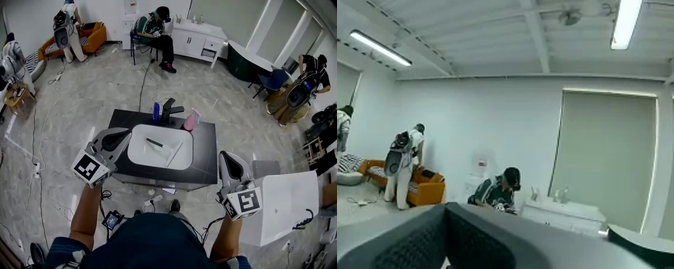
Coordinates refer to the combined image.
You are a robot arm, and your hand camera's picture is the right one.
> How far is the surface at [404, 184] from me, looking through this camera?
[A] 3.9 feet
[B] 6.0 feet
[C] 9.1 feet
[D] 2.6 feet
[C] 9.1 feet
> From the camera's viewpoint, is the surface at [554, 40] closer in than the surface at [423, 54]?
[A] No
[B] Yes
[B] Yes
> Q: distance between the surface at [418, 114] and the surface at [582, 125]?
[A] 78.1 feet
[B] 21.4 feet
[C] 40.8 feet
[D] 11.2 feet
[D] 11.2 feet
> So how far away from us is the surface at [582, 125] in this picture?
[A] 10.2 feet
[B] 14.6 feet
[A] 10.2 feet
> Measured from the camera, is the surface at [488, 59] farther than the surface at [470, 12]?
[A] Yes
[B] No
[A] Yes
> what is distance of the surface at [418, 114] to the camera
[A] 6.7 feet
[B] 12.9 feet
[B] 12.9 feet
